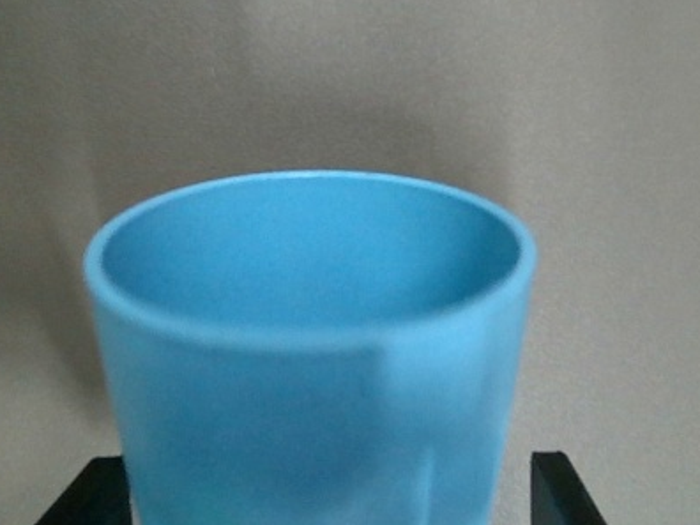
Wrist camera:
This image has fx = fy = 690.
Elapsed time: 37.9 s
**Question:** Looking at this photo, what's the depth of the cup at (311, 393)? No need to be exact.
**Answer:** About 10 cm.

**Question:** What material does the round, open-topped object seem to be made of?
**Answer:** It seems to be made of smooth plastic.

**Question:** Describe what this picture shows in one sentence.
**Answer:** A blue cup stands in front of a plain grey surface, with two dark gripper tips visible near the bottom of the picture.

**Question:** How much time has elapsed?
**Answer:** The elapsed time is 37.9 s.

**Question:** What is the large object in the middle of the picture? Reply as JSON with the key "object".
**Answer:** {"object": "cup"}

**Question:** Identify the one closer to the camera: the surface at (207, 464) or the surface at (308, 299).
**Answer:** The surface at (207, 464).

